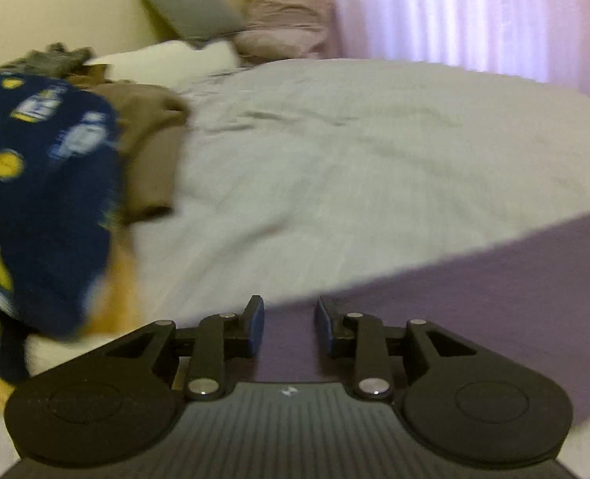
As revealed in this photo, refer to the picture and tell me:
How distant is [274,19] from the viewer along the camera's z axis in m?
1.244

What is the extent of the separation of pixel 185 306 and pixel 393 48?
167.1 cm

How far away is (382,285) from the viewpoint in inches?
6.22

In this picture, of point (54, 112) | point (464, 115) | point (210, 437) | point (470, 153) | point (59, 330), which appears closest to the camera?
point (210, 437)

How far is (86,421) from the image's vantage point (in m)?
0.039

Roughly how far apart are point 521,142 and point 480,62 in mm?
1327

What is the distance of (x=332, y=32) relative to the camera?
1301 millimetres

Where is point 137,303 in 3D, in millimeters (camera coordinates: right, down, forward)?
(-100, 42, 163)

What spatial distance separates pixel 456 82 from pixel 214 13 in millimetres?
988

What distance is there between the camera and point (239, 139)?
0.356 meters

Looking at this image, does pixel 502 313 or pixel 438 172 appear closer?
pixel 502 313

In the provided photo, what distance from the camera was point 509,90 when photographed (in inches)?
19.45

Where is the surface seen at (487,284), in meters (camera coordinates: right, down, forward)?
(0.114, 0.028, 0.142)

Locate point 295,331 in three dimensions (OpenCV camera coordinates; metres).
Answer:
(0.001, 0.044, 0.135)

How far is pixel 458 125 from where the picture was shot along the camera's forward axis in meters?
0.344

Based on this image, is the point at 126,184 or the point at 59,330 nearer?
the point at 59,330

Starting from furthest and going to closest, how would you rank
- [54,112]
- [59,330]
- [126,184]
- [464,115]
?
[464,115]
[126,184]
[54,112]
[59,330]

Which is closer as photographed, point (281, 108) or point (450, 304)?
point (450, 304)

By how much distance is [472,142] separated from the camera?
11.92 inches

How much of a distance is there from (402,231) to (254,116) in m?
0.328

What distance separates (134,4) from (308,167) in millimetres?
1139

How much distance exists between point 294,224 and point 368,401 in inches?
6.98

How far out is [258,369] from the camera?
0.394 ft
